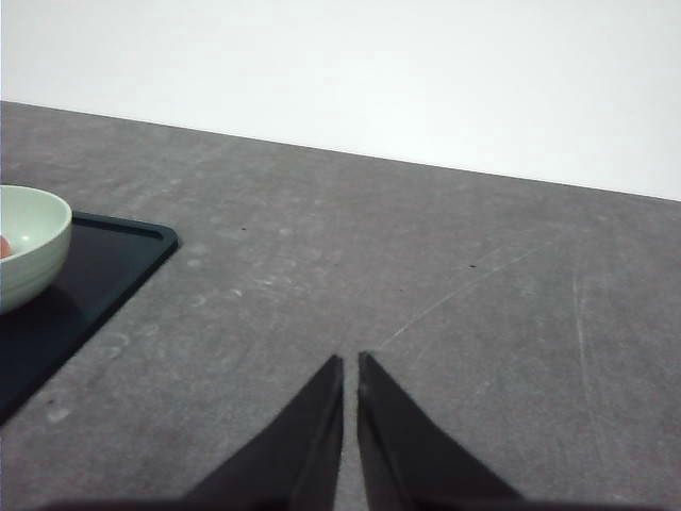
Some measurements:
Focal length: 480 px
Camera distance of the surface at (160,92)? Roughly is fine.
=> about 72 cm
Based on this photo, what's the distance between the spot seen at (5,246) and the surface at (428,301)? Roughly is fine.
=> about 32 cm
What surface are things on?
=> A grey, scuffed flat surface
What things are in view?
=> A pale green bowl with something pinkish-orange inside, a black tray, and the gripper's dark fingers
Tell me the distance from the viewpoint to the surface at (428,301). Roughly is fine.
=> about 40 cm
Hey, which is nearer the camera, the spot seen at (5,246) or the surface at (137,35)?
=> the spot seen at (5,246)
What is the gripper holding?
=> Nothing
